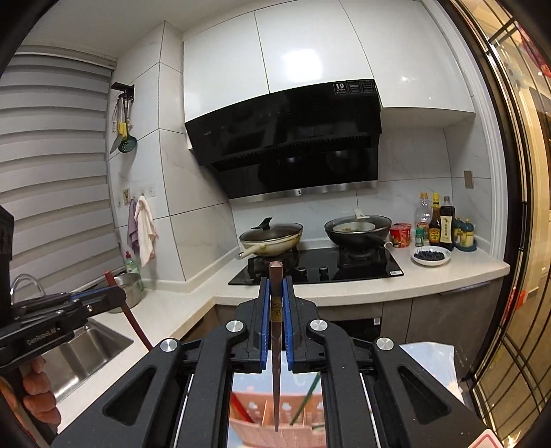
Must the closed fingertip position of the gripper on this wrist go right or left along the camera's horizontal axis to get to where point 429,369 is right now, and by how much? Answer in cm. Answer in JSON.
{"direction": "right", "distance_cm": 37.7}

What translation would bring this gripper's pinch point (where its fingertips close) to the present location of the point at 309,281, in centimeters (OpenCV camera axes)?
(13.1, 16.6, 72.6)

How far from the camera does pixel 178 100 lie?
0.871m

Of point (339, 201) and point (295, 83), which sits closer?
point (295, 83)

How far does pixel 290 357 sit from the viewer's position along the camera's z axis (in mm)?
63

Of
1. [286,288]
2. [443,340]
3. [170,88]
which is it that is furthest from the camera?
[170,88]

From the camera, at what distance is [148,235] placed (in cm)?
85.6

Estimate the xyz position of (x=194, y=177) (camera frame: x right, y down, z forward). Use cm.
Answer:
(-42.4, -27.9, 102.5)

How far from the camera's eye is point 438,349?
387 mm

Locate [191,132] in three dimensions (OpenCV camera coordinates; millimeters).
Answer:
(-425, -496, 924)

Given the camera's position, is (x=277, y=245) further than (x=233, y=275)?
No

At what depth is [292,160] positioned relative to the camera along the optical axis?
1081 millimetres

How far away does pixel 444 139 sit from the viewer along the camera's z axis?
3.054 ft

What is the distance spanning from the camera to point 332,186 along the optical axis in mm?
1149

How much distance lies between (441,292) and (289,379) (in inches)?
24.82

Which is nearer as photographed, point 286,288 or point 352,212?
point 286,288

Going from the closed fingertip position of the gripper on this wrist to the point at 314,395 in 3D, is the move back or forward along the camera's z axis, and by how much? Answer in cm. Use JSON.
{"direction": "forward", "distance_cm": 13.2}

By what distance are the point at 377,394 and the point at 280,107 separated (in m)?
0.950

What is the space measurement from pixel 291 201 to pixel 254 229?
319mm

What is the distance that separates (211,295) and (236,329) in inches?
33.72

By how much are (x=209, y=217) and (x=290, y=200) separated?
1.615 feet

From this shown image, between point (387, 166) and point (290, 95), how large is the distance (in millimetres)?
703

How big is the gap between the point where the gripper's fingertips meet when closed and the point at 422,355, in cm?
54.6

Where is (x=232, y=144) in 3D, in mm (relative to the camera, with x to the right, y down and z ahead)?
(-207, -413, 938)

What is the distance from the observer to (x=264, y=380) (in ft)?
1.453

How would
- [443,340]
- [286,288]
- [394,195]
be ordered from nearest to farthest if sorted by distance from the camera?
1. [286,288]
2. [443,340]
3. [394,195]

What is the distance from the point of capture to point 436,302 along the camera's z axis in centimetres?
62.1
